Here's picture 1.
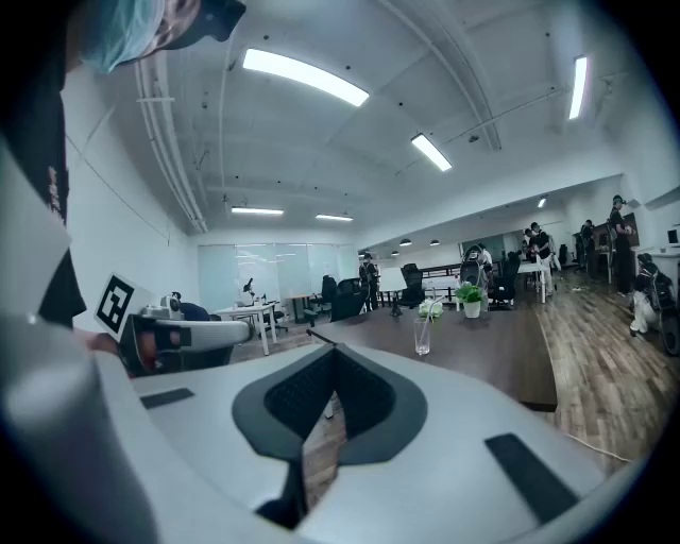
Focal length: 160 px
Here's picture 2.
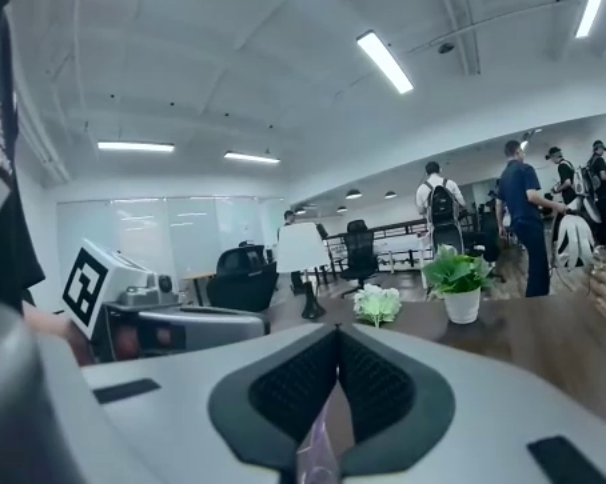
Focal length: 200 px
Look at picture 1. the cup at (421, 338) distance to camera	0.55 m
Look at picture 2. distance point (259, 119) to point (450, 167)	4.79 m
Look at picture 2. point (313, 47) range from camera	2.19 m
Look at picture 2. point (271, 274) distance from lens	1.31 m
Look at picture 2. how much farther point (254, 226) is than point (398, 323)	4.69 m
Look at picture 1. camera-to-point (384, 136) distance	2.61 m
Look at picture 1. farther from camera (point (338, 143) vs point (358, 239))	point (358, 239)
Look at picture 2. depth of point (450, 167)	4.07 m
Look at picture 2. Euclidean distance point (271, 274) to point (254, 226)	4.11 m
